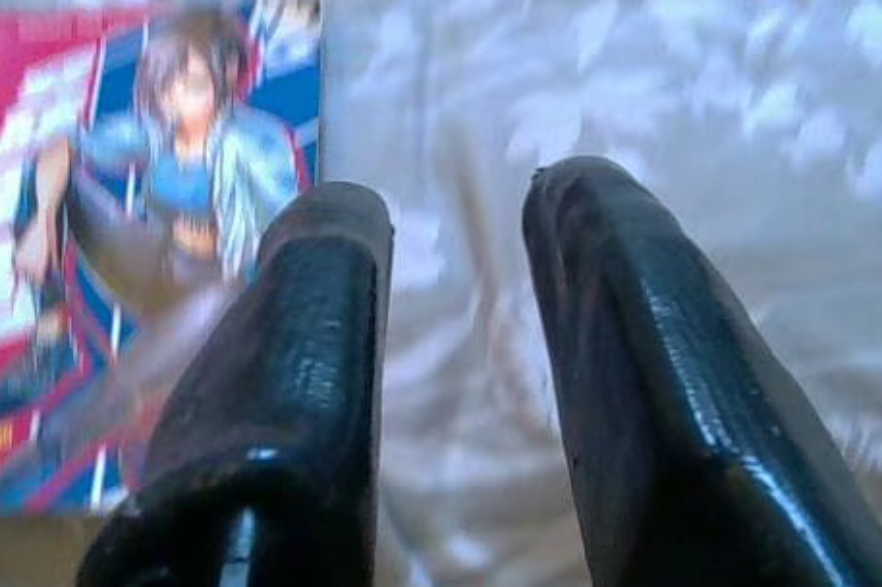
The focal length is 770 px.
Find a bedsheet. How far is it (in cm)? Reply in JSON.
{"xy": [798, 14], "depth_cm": 33.9}
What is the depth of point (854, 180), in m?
0.310
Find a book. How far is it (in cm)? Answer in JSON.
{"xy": [141, 136], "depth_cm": 31.1}
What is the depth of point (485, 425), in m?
0.288
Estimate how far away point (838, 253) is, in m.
0.300
